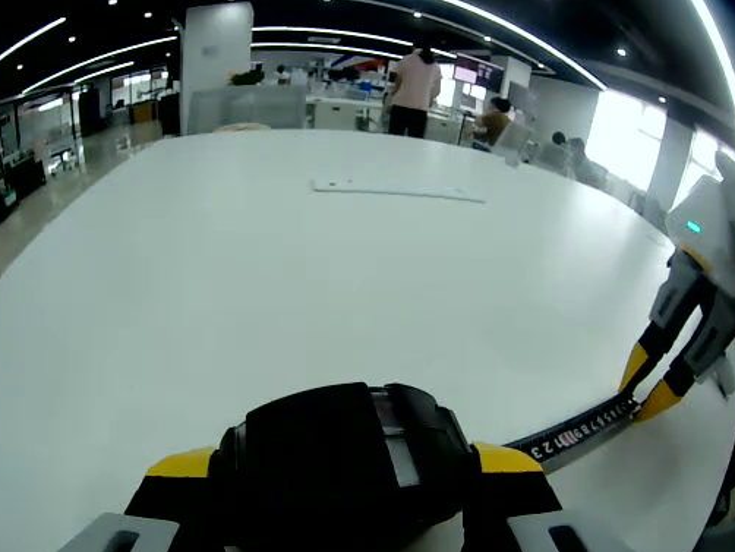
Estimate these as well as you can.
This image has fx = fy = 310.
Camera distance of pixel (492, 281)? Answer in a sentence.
Its depth is about 29.8 centimeters.
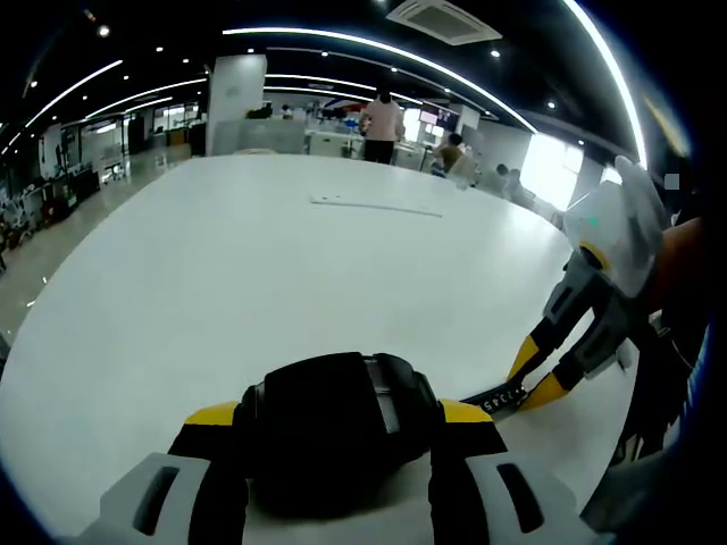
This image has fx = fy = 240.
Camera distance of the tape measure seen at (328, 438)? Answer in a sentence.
Its depth is about 6.0 centimeters.
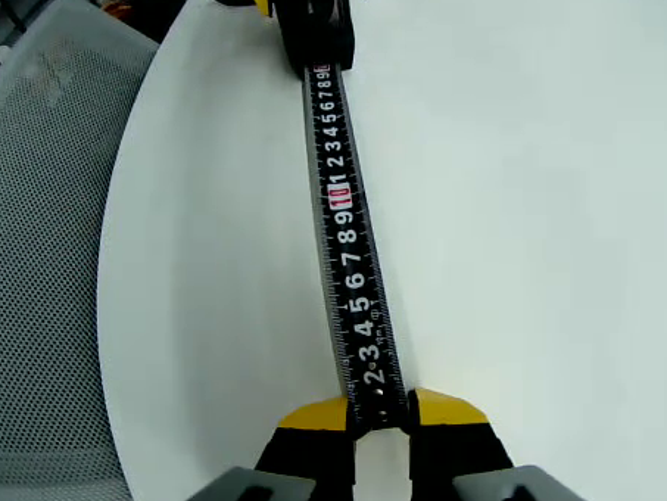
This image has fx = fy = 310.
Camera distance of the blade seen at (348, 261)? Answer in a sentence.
Its depth is about 12.9 centimeters.
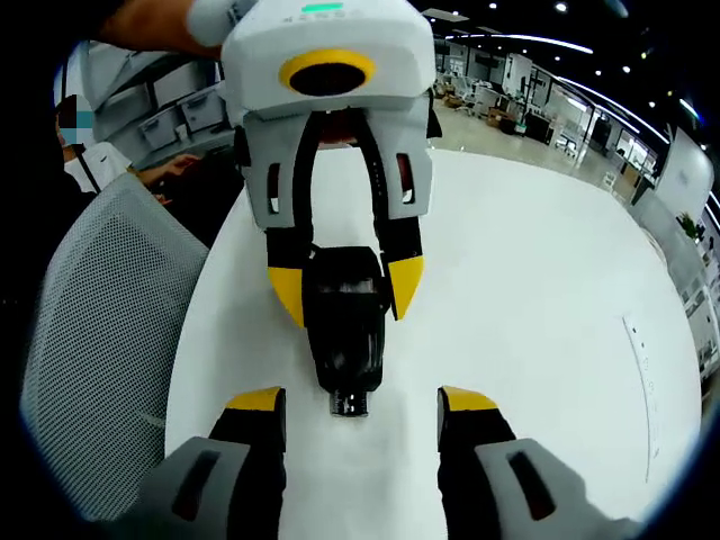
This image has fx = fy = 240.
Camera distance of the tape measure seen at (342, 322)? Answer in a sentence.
Its depth is about 12.1 centimeters.
